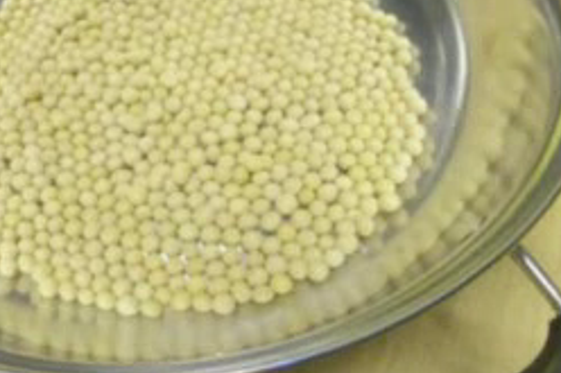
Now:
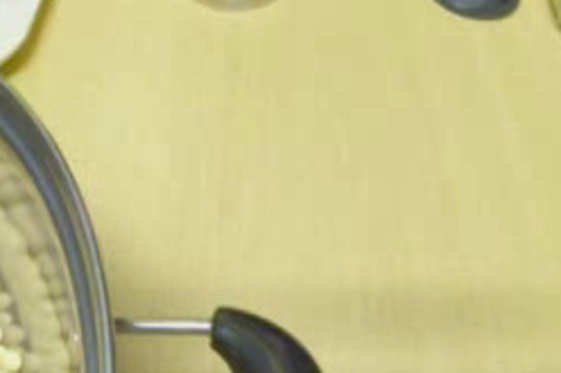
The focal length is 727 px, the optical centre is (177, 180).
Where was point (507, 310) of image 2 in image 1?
out of view
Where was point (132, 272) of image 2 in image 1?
out of view
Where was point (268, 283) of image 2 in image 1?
hidden
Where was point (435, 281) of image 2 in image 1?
out of view
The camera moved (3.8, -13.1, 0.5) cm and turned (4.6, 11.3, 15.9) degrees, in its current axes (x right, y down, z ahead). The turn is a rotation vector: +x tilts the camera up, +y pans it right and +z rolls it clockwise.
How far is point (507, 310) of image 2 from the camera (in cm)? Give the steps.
Match in image 1: out of view, so can't triangulate
Estimated depth ≈ 28.6 cm
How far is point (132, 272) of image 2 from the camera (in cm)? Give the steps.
Match in image 1: out of view, so can't triangulate
Estimated depth ≈ 32.0 cm
